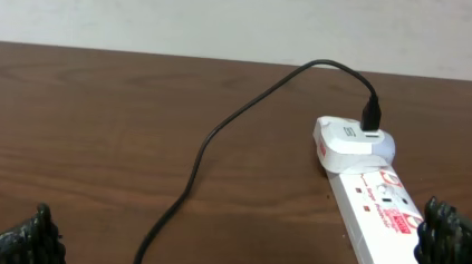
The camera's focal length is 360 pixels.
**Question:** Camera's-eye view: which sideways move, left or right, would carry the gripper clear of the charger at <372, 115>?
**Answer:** Left

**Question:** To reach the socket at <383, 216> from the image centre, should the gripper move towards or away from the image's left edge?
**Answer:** Away from

